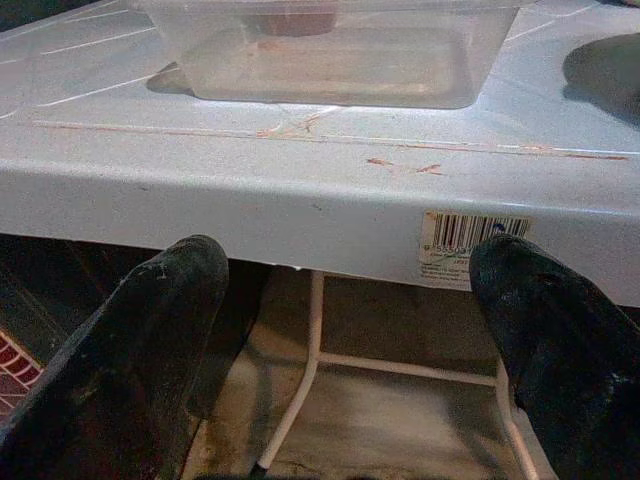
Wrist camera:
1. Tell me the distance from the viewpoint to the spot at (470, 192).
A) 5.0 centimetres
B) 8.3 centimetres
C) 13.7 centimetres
C
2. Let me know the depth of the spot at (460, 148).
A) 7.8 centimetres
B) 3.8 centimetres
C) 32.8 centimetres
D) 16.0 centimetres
D
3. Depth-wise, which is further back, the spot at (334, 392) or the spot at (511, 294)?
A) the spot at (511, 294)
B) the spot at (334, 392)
B
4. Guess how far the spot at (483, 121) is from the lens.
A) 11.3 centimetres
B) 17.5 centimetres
B
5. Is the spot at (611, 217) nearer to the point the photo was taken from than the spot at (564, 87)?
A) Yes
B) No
A
